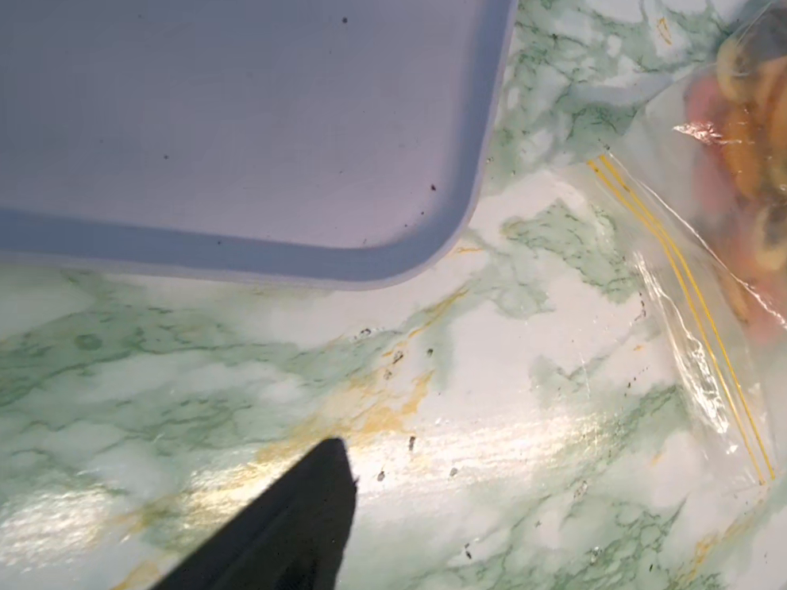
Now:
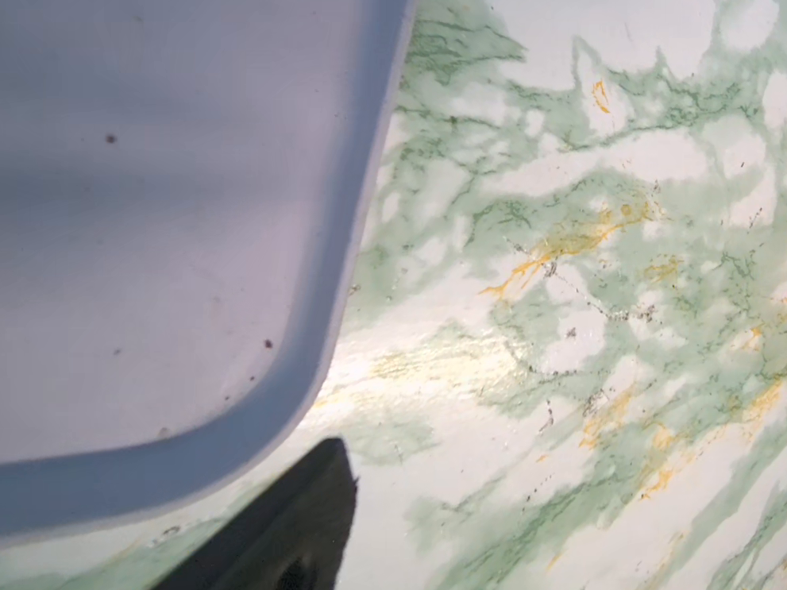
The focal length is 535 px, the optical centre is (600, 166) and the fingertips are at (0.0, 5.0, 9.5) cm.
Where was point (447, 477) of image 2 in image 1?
[561, 344]
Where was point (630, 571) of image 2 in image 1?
[729, 496]
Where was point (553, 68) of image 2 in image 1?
[626, 4]
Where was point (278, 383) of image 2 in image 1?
[440, 216]
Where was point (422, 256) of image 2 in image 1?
[535, 142]
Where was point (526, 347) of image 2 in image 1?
[618, 238]
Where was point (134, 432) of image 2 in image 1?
[347, 238]
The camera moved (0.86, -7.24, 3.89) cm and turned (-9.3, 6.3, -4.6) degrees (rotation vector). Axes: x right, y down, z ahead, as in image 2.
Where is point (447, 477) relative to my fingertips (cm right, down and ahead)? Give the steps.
Match in image 1: (561, 344)
Lens distortion: small
With the camera's turn undone = (561, 344) rotated by (9.3, -6.3, 4.6) degrees = (493, 248)
Disparity in y = 248 - 477 = -229 px
Pixels from centre = 248 - 166 = 82 px
Depth = (focal length × move down - pixels from centre × move ahead) / disparity = (535 × (-7.24) - 82 × 3.89) / (-229) = (-3873.4 - 318.98) / (-229) = -4192.38 / (-229) = 18.3 cm
Right of the camera ≈ -5.3 cm
Down from the camera ≈ 10.0 cm
Offset = (right, down, depth) - fingertips = (-5.3, 10.0, 18.3) - (0.0, 5.0, 9.5) = (-5.3, 5.0, 8.8) cm
Would the fingertips close on that exact spot? no
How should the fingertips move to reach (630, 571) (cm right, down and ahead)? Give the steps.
Match in image 1: (729, 496)
Lens distortion: small
With the camera's turn undone = (729, 496) rotated by (9.3, -6.3, 4.6) degrees = (640, 388)
Disparity in y = 388 - 571 = -183 px
Pixels from centre = 388 - 166 = 222 px
Depth = (focal length × move down - pixels from centre × move ahead) / disparity = (535 × (-7.24) - 222 × 3.89) / (-183) = (-3873.4 - 863.58) / (-183) = -4736.98 / (-183) = 25.9 cm
Right of the camera ≈ 1.4 cm
Down from the camera ≈ 18.5 cm
Offset = (right, down, depth) - fingertips = (1.4, 18.5, 25.9) - (0.0, 5.0, 9.5) = (1.4, 13.5, 16.4) cm
Would the fingertips close on that exact spot? no
